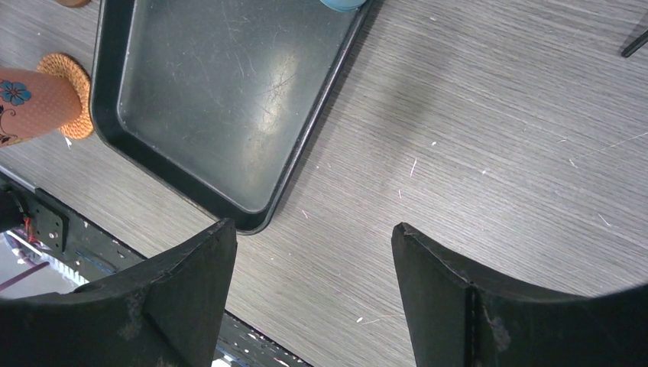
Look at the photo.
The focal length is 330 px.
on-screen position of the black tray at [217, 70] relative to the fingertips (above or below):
above
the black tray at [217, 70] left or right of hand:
left
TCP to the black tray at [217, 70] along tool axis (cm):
20.4
